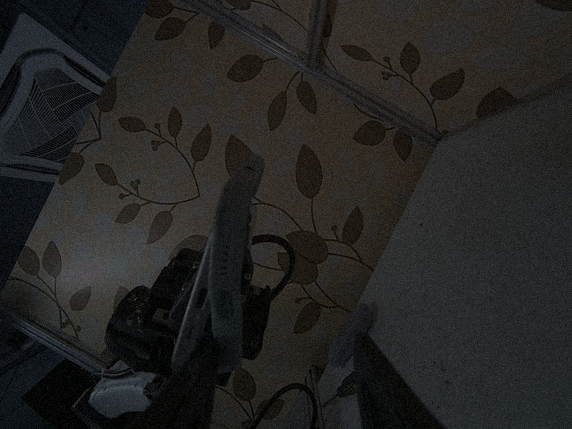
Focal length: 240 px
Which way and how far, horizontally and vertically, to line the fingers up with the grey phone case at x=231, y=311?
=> Move 0.7 inches to the left and 0.7 inches up to align with the grey phone case at x=231, y=311.
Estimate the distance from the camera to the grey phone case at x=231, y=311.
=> The camera is 3.4 inches from the grey phone case at x=231, y=311.
